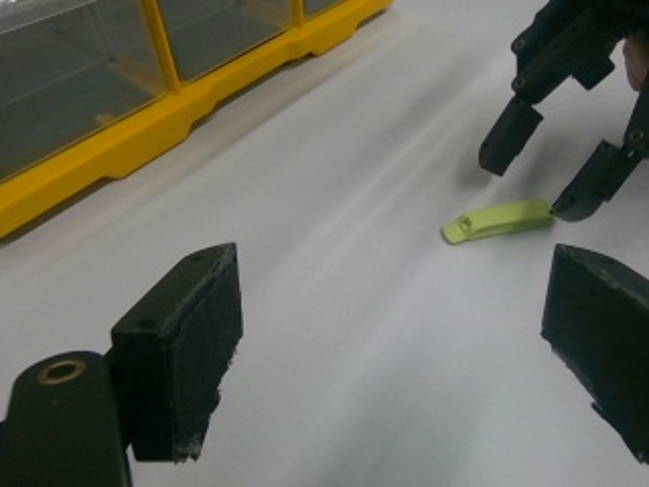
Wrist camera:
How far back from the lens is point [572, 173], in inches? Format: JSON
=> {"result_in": 11}
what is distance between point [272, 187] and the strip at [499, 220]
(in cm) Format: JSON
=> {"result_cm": 13}
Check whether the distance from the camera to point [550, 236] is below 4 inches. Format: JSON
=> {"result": false}
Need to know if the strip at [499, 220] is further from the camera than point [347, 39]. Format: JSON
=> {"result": false}
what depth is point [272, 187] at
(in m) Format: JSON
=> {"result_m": 0.27}
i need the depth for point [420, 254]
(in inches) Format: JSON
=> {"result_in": 9}
